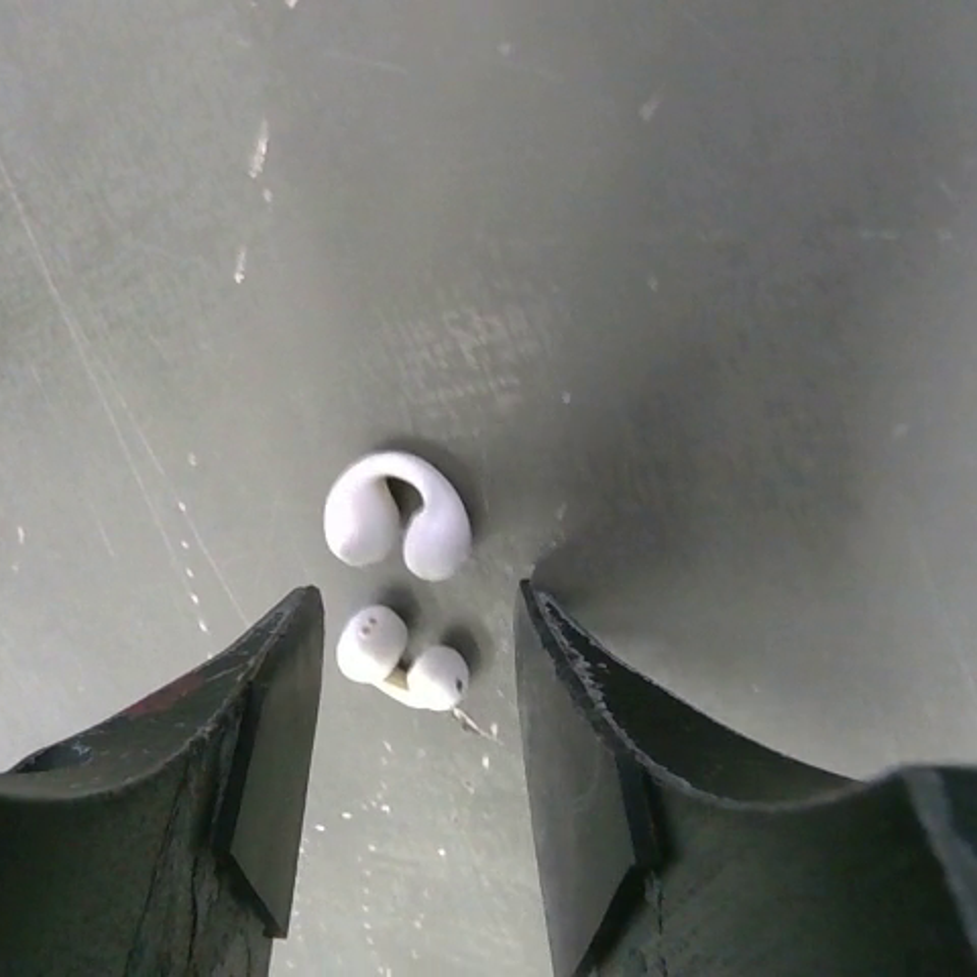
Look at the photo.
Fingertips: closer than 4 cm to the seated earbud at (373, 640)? yes
